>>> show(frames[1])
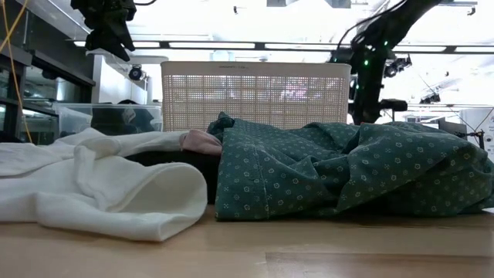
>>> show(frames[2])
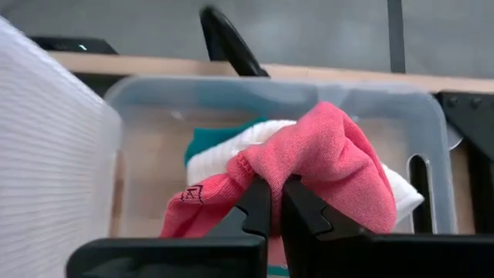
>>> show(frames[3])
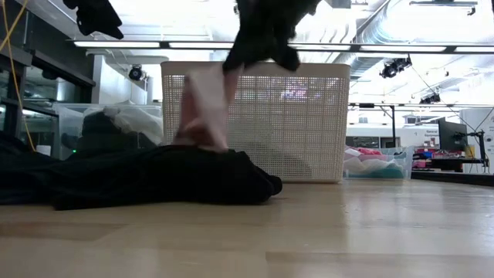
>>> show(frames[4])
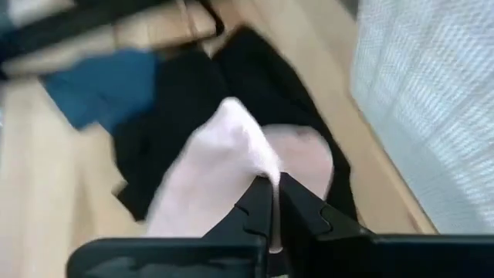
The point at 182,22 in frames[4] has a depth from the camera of 40.2 cm.
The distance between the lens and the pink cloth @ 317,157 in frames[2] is 10.4 cm.
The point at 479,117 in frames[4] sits 13.3 cm from the camera.
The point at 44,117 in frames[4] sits 36.3 cm from the camera.
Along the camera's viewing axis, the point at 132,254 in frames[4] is 3.4 cm out.
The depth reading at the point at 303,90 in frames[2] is 20.4 cm.
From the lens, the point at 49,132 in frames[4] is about 34.9 cm away.
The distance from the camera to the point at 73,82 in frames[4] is 35.1 cm.
